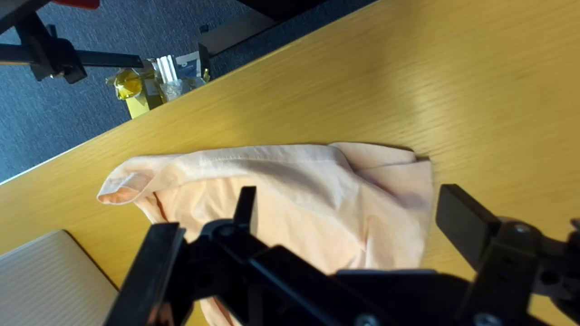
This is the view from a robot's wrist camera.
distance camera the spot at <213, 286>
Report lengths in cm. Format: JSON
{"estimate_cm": 11.6}
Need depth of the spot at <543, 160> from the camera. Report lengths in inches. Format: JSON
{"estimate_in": 11.6}
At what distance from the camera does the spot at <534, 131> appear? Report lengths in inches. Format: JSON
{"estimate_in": 11.5}
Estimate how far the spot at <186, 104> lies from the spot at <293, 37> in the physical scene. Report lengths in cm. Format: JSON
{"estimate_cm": 82.3}
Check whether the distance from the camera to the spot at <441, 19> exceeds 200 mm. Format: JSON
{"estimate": true}
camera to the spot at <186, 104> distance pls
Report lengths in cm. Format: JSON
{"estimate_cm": 34.7}
